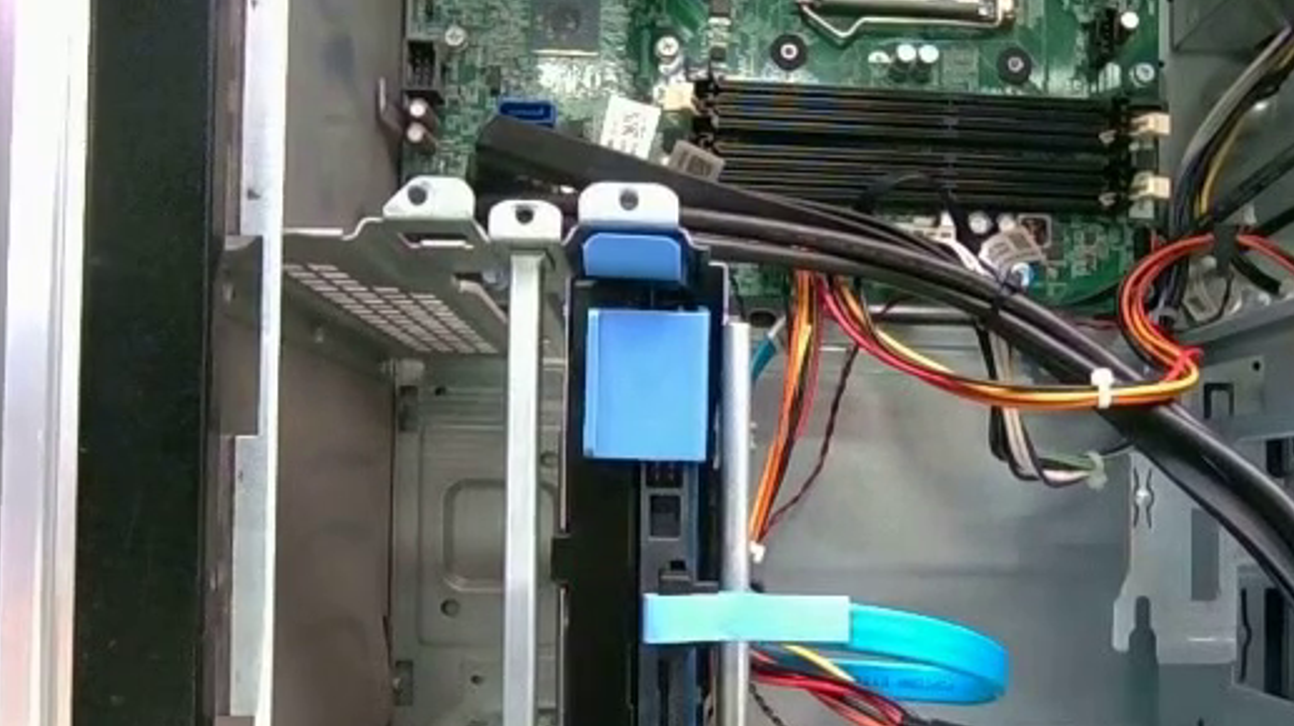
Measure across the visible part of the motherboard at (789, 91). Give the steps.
Actual size ≈ 24.3 cm
Edges: (401, 91), (1160, 91)
Apparent size = 1160 - 401 = 759 px
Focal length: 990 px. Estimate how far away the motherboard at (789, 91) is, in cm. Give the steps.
Depth = focal length × actual size / apparent size = 990 × 24.3 / 759 = 31.7 cm
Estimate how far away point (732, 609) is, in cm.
16.5
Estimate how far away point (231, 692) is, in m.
0.154
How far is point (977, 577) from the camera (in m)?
0.336
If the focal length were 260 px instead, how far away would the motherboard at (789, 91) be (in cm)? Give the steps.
Depth = focal length × actual size / apparent size = 260 × 24.3 / 759 = 8.3 cm
